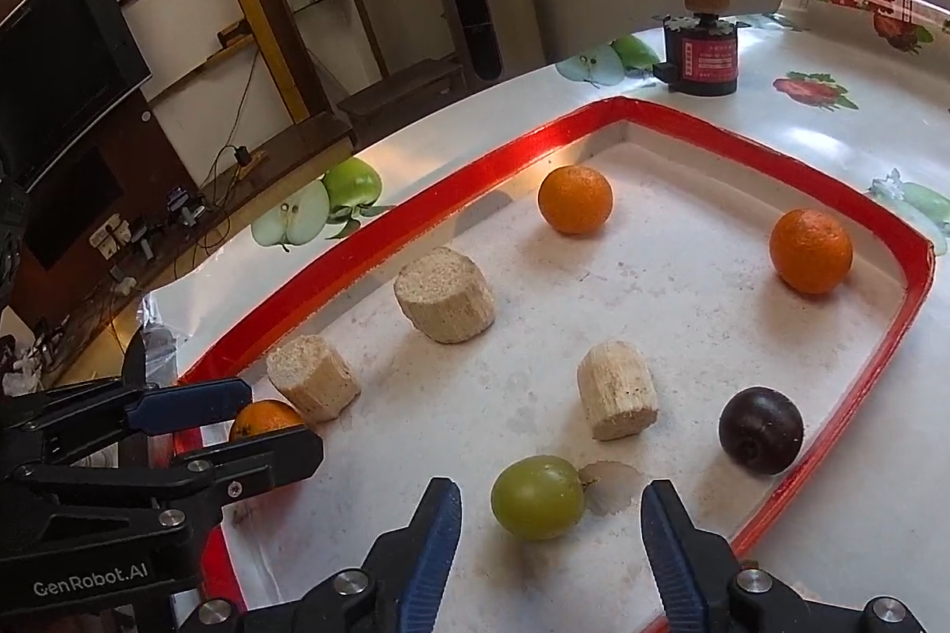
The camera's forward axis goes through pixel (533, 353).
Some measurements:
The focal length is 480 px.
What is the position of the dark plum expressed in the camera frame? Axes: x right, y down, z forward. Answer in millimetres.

64, 17, 133

